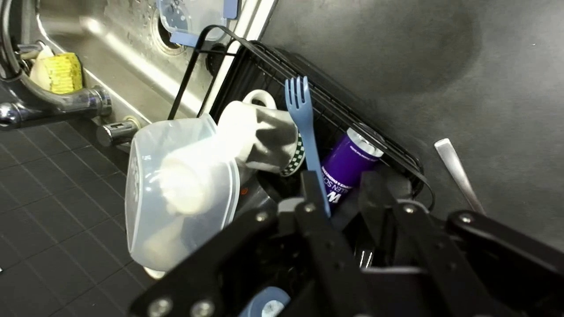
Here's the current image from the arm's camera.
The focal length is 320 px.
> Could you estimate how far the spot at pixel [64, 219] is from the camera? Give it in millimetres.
The spot at pixel [64, 219] sits 551 millimetres from the camera.
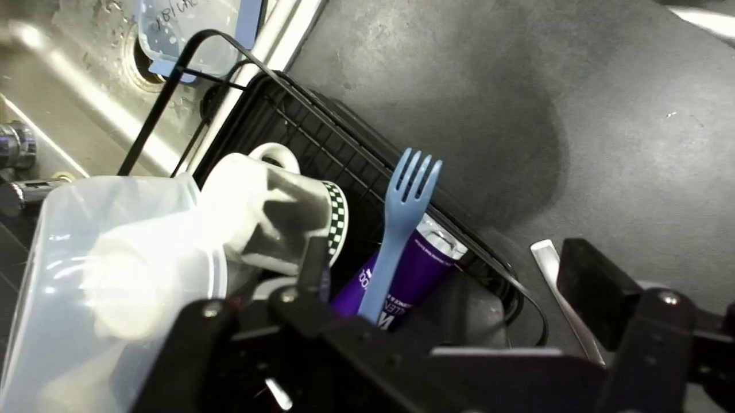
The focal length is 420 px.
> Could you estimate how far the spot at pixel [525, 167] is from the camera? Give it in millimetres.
The spot at pixel [525, 167] sits 351 millimetres from the camera.
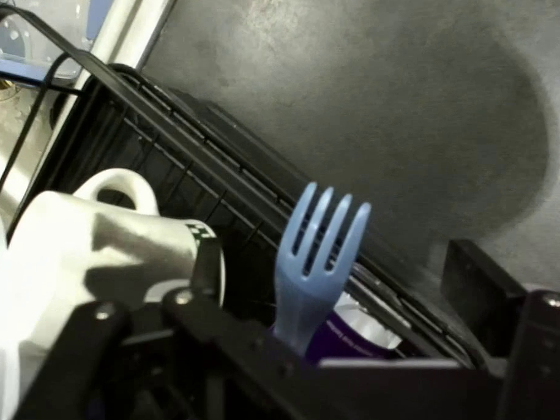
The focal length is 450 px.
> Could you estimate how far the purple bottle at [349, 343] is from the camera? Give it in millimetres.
The purple bottle at [349, 343] sits 196 millimetres from the camera.
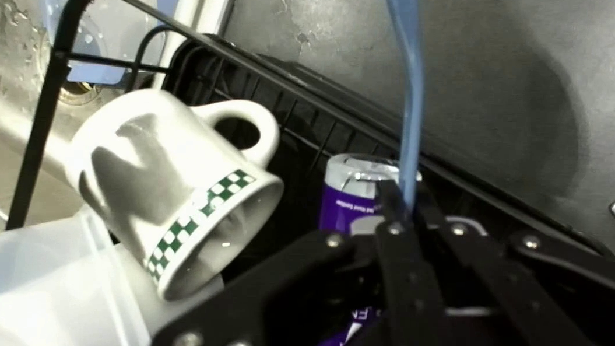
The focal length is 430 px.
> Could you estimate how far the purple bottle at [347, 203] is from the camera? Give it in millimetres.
The purple bottle at [347, 203] sits 198 millimetres from the camera.
